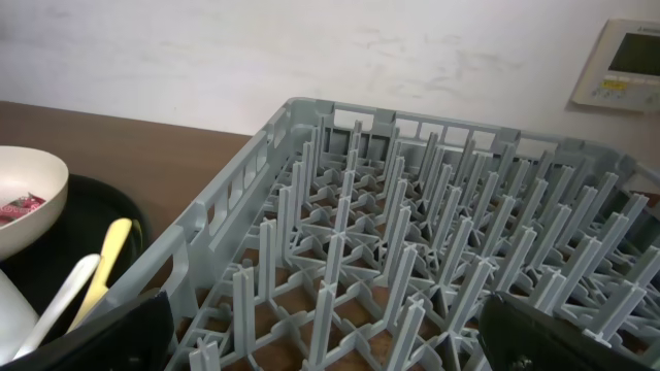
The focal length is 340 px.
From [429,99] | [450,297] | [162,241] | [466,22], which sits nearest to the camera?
[162,241]

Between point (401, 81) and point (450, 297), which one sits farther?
point (401, 81)

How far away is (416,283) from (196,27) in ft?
1.690

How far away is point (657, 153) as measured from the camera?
1.831 ft

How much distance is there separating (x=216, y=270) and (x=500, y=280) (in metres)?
0.263

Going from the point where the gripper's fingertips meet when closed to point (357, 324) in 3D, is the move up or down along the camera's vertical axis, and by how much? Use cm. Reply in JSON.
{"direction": "down", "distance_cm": 8.6}

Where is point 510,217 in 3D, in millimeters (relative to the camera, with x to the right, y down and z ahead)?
(240, 44, 435)

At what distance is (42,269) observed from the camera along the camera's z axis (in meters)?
0.305

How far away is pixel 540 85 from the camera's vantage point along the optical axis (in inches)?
20.82

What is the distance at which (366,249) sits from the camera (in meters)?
0.358

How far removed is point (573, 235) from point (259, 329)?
39.6 centimetres

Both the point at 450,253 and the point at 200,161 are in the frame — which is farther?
the point at 200,161

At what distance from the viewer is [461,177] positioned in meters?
0.473

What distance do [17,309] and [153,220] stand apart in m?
0.158

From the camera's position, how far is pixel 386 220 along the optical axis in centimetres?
40.9

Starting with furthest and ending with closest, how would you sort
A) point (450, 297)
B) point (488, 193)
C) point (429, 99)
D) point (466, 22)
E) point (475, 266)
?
point (429, 99), point (466, 22), point (488, 193), point (450, 297), point (475, 266)

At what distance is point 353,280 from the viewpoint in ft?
1.053

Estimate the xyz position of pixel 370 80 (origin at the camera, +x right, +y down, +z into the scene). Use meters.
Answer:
(0.073, -0.172, 0.556)

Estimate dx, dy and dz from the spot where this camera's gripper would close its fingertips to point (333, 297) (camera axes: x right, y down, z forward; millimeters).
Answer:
(5, 40, 126)

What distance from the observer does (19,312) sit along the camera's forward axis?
237 mm

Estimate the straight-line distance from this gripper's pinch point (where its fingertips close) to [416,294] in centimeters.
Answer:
24.0

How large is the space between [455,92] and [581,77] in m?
0.189

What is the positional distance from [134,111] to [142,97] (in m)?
0.038

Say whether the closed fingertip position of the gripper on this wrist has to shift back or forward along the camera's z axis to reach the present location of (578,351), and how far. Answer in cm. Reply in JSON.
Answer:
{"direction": "back", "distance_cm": 3.3}

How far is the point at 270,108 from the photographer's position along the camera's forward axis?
599 millimetres

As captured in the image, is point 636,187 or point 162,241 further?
point 636,187

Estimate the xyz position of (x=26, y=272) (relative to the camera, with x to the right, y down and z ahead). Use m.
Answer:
(-0.273, 0.080, 0.301)
